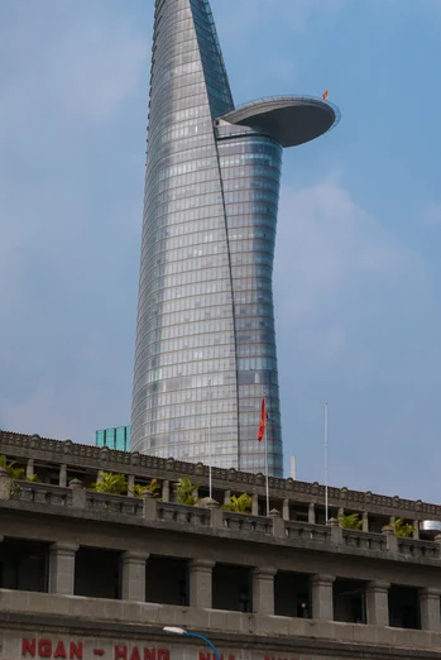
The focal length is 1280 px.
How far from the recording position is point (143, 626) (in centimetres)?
5546

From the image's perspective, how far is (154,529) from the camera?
192 feet

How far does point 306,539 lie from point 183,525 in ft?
25.1

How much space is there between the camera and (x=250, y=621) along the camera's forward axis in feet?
197

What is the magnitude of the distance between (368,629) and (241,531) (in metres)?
8.65

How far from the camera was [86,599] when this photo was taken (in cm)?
5507

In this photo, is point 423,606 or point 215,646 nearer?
point 215,646

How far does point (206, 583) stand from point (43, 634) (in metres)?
9.91

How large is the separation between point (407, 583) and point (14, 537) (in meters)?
23.2

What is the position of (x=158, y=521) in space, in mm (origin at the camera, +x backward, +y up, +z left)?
(-58570, -8724, 2821)

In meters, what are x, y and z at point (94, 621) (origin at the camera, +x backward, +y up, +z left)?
(-53.95, -12.21, 5.30)

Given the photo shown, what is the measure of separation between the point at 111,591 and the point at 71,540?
4719mm

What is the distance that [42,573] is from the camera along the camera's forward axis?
57.8 meters

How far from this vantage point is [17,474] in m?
59.2

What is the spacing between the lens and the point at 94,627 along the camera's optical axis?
53.9 meters

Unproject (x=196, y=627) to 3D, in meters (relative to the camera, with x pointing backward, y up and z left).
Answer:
(-57.75, -13.36, 1.08)

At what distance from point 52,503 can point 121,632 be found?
6245 millimetres

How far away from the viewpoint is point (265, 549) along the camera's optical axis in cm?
6267

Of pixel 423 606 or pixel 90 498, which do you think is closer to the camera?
pixel 90 498

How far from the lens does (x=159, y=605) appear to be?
188 ft
